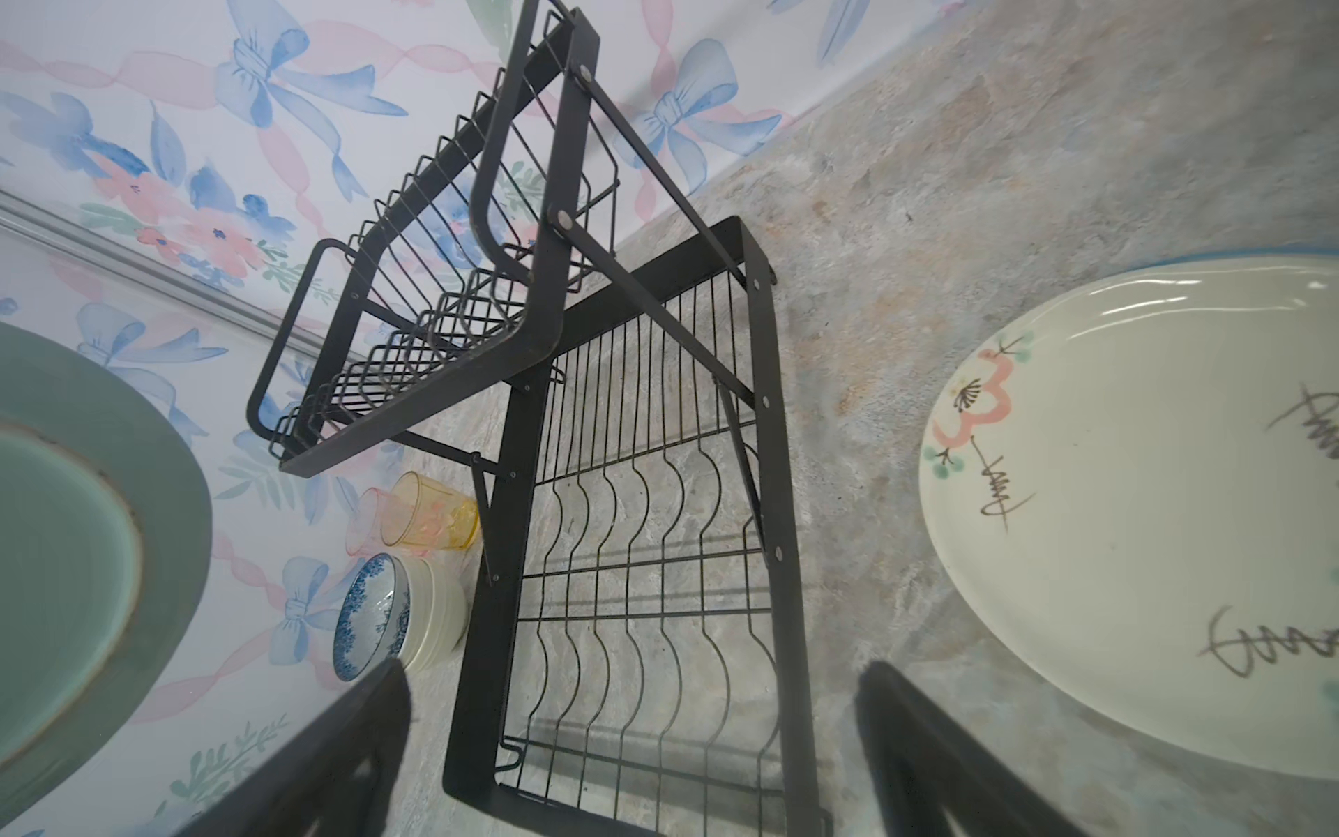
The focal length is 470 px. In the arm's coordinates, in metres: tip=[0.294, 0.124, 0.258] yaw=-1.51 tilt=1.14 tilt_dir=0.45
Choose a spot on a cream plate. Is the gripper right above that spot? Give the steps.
Cream plate: pixel (1131, 521)
Going straight down, the gripper lands at: (913, 700)
Error right in the picture ≈ 0.114 m
Error up in the picture ≈ 0.066 m
Picture right, in the arm's axes = (cos(yaw), sin(yaw)) = (cos(-1.51), sin(-1.51)) = (0.061, -0.998)
Picture up, in the arm's axes = (-sin(yaw), cos(yaw)) = (0.998, 0.061)
Move = error right · picture right + error up · picture up = 0.114 · (0.061, -0.998) + 0.066 · (0.998, 0.061) = (0.073, -0.110) m
New position = tip + move = (0.294, 0.124) + (0.073, -0.110) = (0.367, 0.014) m
Length of the move = √(0.073² + (-0.110)²) = 0.132 m
Lined up (within 0.02 m)? 0.132 ≥ 0.02, so no
